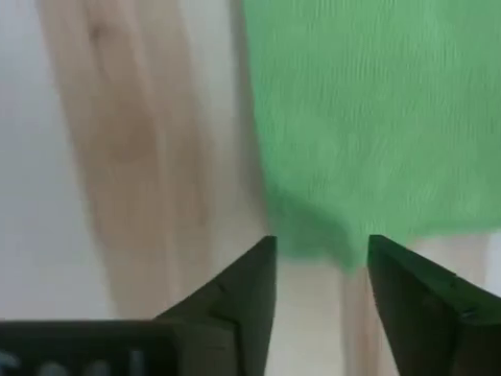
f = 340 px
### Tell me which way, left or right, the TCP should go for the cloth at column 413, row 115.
right

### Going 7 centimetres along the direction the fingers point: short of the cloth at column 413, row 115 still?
No.

